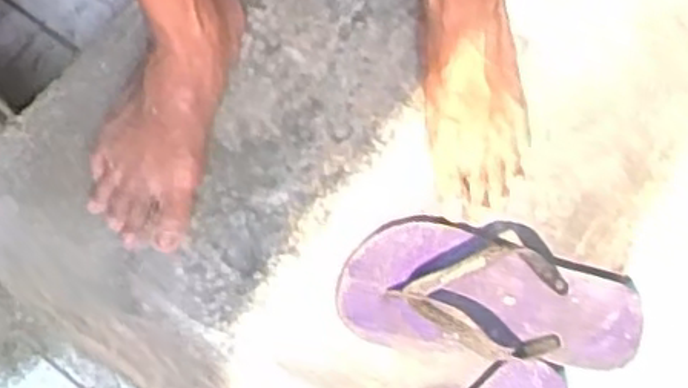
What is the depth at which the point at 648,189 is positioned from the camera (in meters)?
0.918

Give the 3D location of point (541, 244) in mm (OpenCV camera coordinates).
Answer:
(175, 45, 870)

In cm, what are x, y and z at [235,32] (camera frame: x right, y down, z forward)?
(-9.6, -14.4, 88.6)

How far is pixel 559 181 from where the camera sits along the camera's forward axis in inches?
35.34

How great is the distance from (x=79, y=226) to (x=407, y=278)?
27.9 centimetres

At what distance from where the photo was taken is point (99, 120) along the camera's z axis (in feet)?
2.849

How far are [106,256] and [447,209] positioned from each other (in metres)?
0.290

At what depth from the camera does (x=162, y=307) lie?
81.6 centimetres

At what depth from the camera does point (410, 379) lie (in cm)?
83.6

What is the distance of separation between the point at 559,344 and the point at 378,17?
0.333 meters

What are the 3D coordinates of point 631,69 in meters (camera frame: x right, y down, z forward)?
(0.274, -0.118, 0.932)

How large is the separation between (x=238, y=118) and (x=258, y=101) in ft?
0.075

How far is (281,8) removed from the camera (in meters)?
0.904

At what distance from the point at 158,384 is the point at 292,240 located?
0.172 m

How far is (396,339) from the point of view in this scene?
0.826 metres

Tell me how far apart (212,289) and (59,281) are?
14.4cm

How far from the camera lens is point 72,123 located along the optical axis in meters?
0.867

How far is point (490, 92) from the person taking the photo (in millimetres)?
863
